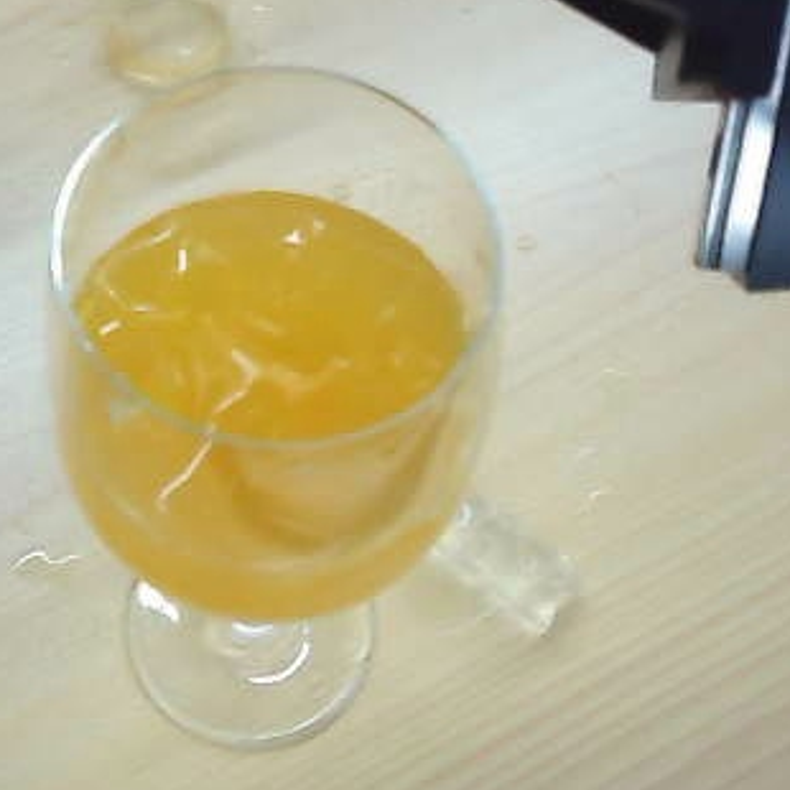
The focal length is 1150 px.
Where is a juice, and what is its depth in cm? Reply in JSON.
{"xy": [251, 459], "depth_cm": 16.6}
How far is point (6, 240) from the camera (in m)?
0.396
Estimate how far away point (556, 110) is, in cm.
42.3
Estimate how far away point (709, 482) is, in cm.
36.8
